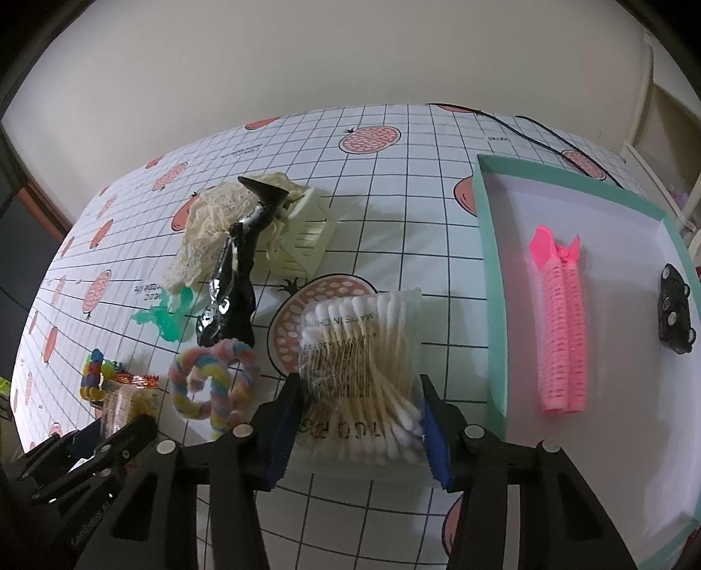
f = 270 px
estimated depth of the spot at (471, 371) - 12.8 centimeters
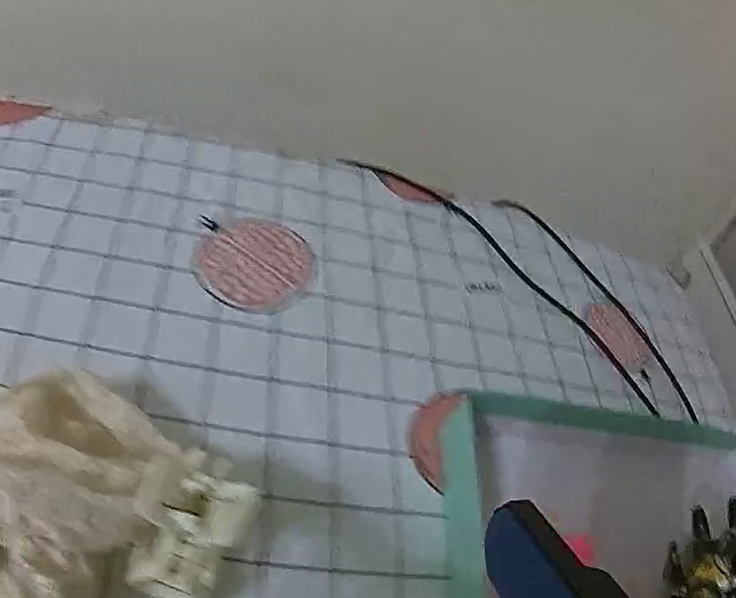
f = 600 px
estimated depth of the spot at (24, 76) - 38.4 centimeters
